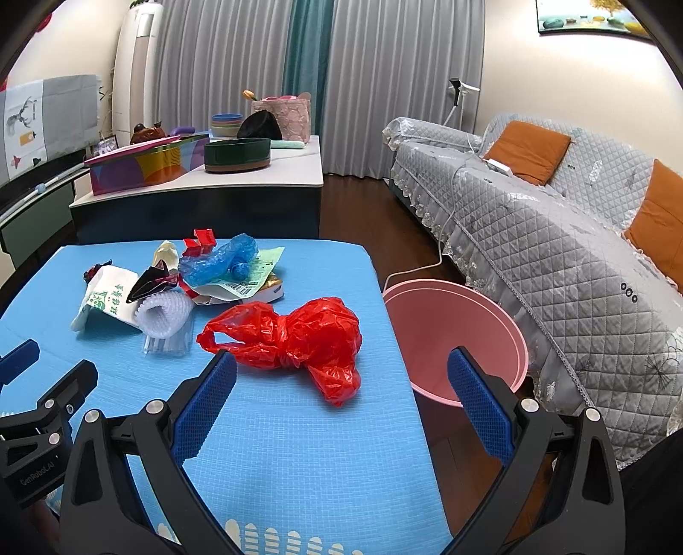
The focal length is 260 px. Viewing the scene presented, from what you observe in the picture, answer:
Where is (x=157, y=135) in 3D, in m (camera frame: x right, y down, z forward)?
(-0.431, -0.338, 0.432)

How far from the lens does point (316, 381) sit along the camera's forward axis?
0.637 ft

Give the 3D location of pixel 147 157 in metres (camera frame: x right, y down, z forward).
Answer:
(-0.358, -0.225, 0.345)

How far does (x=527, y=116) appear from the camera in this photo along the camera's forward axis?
108.9 cm

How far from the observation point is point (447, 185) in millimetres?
937

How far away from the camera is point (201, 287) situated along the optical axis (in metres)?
0.255

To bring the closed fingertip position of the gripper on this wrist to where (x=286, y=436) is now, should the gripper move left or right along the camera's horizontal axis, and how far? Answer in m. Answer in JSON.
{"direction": "left", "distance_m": 0.044}

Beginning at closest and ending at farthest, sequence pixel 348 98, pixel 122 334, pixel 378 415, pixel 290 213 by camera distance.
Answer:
pixel 378 415, pixel 122 334, pixel 290 213, pixel 348 98

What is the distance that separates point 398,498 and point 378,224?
129.1 cm

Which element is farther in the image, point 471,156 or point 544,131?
point 471,156

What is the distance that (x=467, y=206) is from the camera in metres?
0.804

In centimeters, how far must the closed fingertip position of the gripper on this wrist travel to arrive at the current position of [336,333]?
6.0

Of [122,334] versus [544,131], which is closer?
[122,334]

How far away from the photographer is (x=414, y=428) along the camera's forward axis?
18.9 centimetres

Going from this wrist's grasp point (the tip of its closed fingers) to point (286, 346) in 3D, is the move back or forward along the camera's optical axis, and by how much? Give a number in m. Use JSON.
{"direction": "forward", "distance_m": 0.080}

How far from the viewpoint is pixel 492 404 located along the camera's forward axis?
0.068 metres

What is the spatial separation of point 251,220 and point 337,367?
12.09 inches

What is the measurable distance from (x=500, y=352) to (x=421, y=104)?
221.1 centimetres

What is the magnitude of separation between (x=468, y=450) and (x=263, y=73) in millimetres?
2463

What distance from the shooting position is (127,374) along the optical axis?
0.187 metres

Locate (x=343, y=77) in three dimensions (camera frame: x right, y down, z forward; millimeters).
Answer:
(16, -1629, 1643)

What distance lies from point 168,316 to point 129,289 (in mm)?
113

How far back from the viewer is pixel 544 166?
0.924m

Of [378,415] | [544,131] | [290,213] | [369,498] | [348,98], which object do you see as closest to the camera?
[369,498]

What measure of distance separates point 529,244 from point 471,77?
7.059ft

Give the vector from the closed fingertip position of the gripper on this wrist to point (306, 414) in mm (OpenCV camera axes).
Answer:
(-30, 74, 66)

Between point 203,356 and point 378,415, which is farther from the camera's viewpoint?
point 203,356
